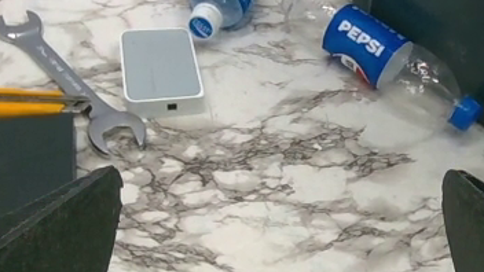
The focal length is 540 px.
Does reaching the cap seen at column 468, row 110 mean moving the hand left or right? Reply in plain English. Relative to the gripper, the cap seen at column 468, row 110 is on the right.
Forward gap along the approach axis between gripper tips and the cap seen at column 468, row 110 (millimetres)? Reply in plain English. Looking down the gripper's axis, the fingertips are behind the cap seen at column 468, row 110 by 242mm.
